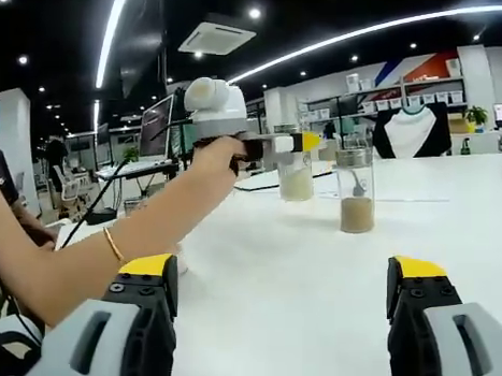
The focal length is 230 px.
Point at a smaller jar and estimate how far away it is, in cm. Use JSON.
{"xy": [355, 162], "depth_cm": 30.0}
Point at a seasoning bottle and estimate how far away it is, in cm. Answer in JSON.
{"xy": [296, 174], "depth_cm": 34.6}
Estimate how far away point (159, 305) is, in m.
0.064
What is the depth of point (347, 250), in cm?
26.5
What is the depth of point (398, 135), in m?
1.076
